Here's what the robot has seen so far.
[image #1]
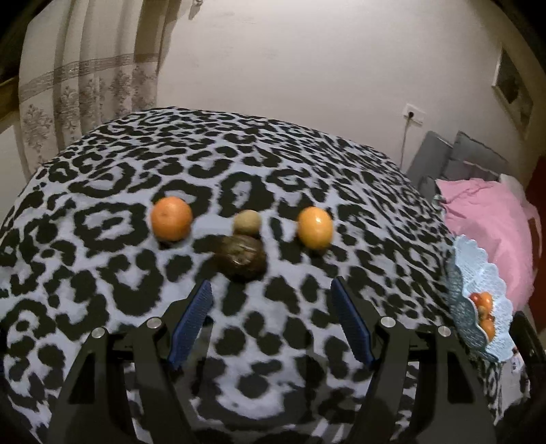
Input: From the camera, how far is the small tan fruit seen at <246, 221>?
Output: roughly 19.3 centimeters
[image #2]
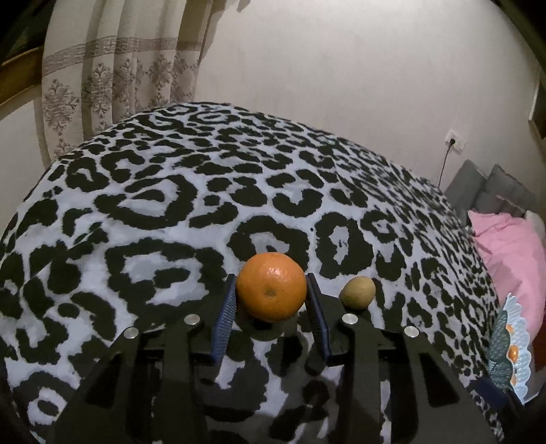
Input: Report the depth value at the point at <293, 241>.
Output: roughly 18.1 centimeters
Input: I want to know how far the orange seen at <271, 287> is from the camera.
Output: roughly 10.0 centimeters
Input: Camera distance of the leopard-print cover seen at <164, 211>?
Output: roughly 16.0 centimeters
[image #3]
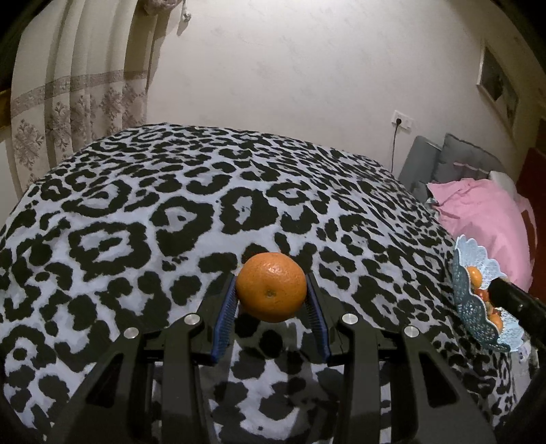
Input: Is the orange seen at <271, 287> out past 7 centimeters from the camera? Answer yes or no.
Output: yes
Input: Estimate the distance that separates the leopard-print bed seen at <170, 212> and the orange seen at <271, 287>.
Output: roughly 15.6 centimeters
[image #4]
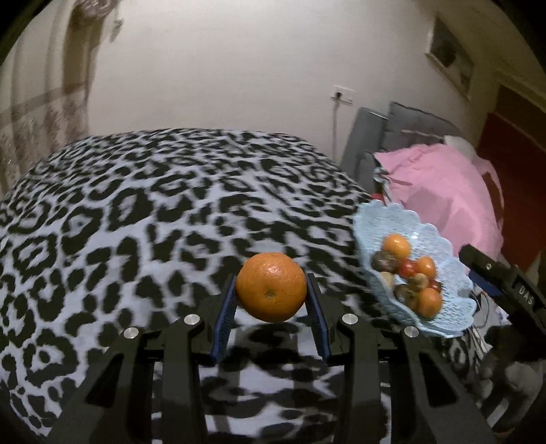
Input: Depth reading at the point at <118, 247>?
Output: roughly 18.5 centimeters
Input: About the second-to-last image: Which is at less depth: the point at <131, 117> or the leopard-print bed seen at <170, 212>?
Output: the leopard-print bed seen at <170, 212>
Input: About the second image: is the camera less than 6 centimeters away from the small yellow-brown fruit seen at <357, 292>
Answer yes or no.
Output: no
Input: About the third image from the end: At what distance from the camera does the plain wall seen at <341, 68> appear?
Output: roughly 77.1 centimeters
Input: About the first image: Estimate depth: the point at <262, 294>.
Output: roughly 16.6 centimeters
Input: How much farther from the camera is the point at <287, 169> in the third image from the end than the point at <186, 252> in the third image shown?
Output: 7.5 centimeters
